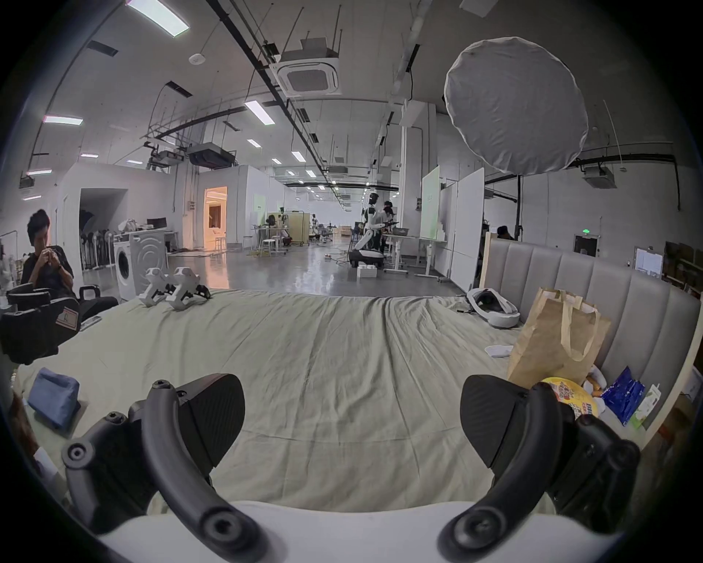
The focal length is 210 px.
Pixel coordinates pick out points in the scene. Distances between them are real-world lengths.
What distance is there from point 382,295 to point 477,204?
1805 mm

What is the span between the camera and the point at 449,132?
17.329 ft

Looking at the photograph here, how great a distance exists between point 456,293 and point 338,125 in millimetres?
6606

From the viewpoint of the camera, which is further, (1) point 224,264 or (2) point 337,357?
(1) point 224,264

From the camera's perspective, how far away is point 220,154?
5.05 m

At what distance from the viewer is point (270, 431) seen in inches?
11.21

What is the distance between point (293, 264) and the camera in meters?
4.59

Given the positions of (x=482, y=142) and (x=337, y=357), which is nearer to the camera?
(x=337, y=357)

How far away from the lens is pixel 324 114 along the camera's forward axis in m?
5.32

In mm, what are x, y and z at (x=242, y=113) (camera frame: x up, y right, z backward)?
(5172, -3349, -4439)

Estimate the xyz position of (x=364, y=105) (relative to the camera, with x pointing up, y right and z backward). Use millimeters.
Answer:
(5404, 387, -4862)

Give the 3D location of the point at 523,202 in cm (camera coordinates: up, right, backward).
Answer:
(303.1, 656.7, -577.3)

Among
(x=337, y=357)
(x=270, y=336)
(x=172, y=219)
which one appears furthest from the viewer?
(x=172, y=219)

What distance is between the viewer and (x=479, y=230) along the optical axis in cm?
233.4

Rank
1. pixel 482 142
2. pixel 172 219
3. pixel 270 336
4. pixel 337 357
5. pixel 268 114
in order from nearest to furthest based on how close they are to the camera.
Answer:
1. pixel 337 357
2. pixel 270 336
3. pixel 482 142
4. pixel 268 114
5. pixel 172 219

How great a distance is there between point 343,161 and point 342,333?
7937 millimetres

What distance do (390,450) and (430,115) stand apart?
24.555 ft

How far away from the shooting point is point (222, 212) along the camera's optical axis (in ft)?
20.52

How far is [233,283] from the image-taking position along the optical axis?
3.09 m

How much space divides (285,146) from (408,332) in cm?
788.9

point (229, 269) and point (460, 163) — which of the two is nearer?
point (229, 269)

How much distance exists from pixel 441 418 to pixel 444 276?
367.0 centimetres

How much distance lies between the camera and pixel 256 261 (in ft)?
15.43
